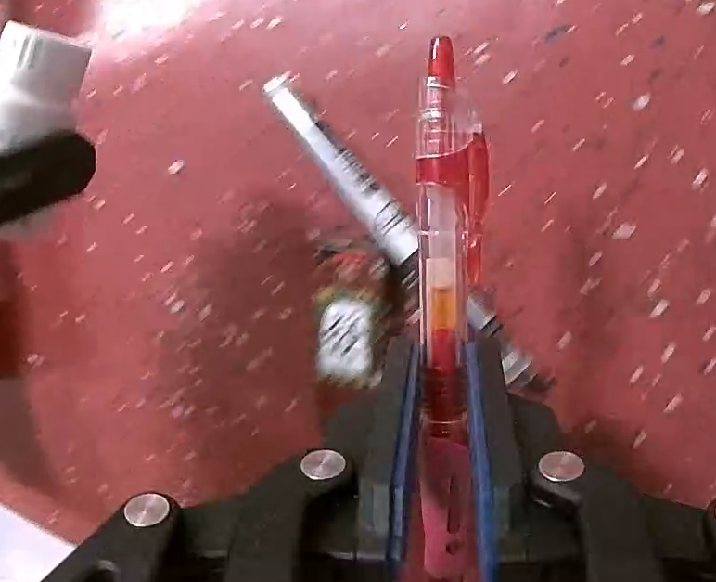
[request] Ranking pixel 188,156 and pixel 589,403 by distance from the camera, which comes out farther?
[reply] Pixel 188,156.
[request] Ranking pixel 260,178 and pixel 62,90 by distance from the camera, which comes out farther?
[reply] Pixel 260,178.
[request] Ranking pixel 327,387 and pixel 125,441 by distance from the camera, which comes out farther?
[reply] Pixel 125,441.
